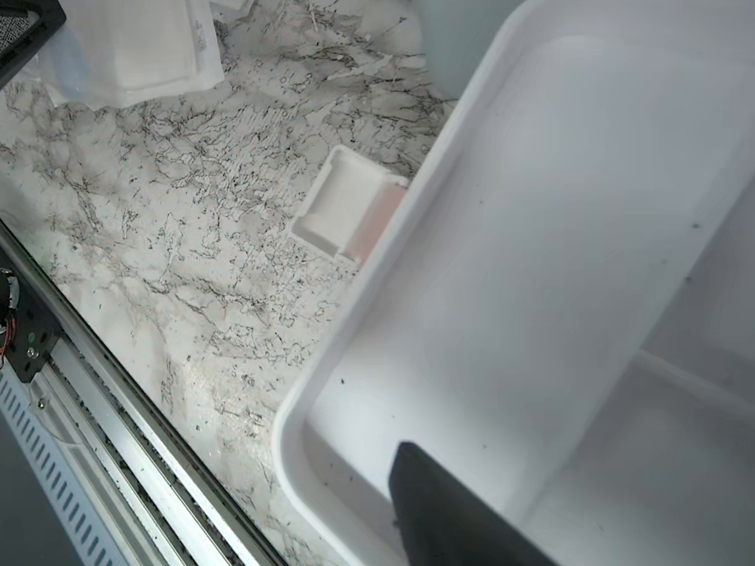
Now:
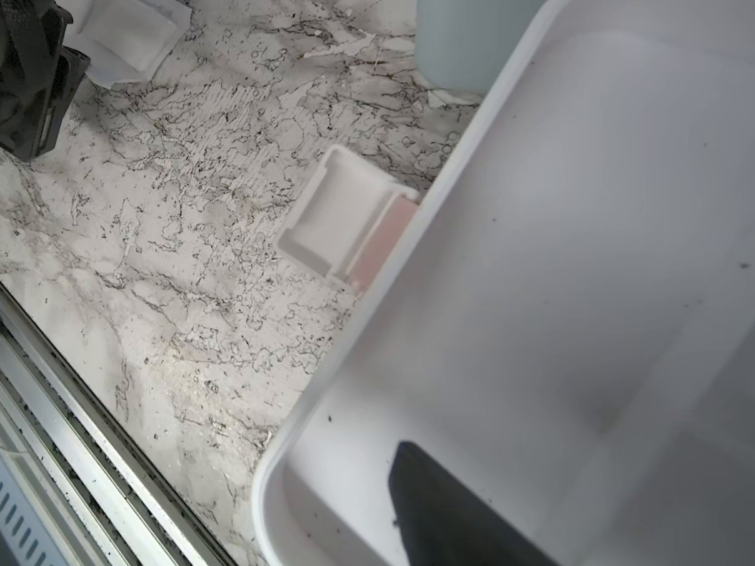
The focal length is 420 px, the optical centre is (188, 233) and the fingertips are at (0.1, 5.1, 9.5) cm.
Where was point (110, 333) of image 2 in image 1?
[156, 334]
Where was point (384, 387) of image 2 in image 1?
[388, 350]
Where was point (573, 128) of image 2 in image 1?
[545, 117]
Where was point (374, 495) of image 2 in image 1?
[381, 447]
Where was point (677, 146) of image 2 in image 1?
[634, 126]
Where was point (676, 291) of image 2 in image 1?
[634, 248]
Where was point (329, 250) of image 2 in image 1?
[337, 235]
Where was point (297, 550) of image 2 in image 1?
[318, 498]
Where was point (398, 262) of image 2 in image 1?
[390, 236]
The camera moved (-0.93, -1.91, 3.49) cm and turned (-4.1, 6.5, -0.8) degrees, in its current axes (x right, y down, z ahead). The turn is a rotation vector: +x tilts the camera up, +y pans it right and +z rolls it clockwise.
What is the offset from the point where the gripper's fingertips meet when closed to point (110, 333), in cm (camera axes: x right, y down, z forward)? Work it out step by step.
In image 1: (156, 334)
Lens distortion: small
Corrected for the turn = (156, 334) rotated by (4.1, -6.5, 0.8) degrees = (107, 303)
Parallax in y = 303 - 333 = -30 px
Pixels from centre = 303 - 233 = 70 px
Depth = (focal length * move down - pixels from centre * move ahead) / parallax = (420 * (-1.91) - 70 * 3.49) / (-30) = (-802.2 - 244.3) / (-30) = -1046.5 / (-30) = 34.9 cm
Right of the camera ~ -6.5 cm
Down from the camera ~ 7.8 cm
Offset = (right, down, depth) - fingertips = (-6.5, 7.8, 34.9) - (0.1, 5.1, 9.5) = (-6.6, 2.7, 25.4) cm
Between the fingers? no
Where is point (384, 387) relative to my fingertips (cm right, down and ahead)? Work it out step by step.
In image 1: (388, 350)
Lens distortion: small
Corrected for the turn = (388, 350) rotated by (4.1, -6.5, 0.8) degrees = (328, 316)
Parallax in y = 316 - 387 = -71 px
Pixels from centre = 316 - 233 = 83 px
Depth = (focal length * move down - pixels from centre * move ahead) / parallax = (420 * (-1.91) - 83 * 3.49) / (-71) = (-802.2 - 289.67) / (-71) = -1091.87 / (-71) = 15.4 cm
Right of the camera ~ 7.2 cm
Down from the camera ~ 5.3 cm
Offset = (right, down, depth) - fingertips = (7.2, 5.3, 15.4) - (0.1, 5.1, 9.5) = (7.1, 0.2, 5.9) cm
Between the fingers? no
